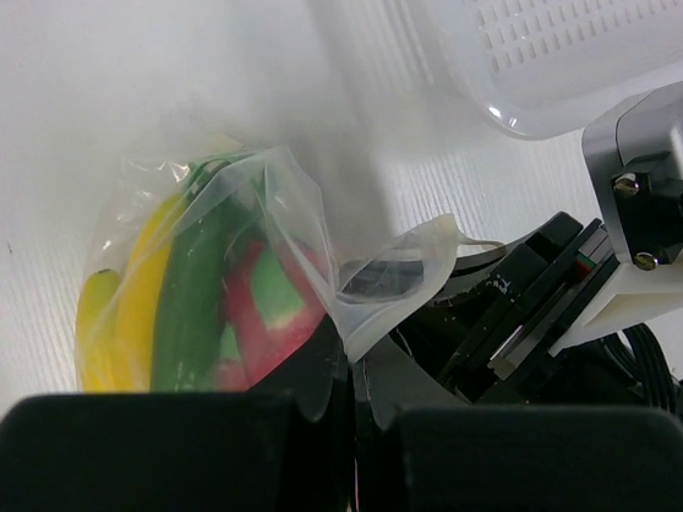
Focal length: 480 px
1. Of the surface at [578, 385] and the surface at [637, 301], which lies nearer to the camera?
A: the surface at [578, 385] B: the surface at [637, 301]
B
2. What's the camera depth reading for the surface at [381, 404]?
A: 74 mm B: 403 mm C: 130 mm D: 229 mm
A
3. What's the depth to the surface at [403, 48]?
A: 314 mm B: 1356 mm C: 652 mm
A
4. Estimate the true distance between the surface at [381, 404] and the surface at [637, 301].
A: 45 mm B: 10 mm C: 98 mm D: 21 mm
C
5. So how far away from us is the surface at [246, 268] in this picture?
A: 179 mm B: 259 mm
B
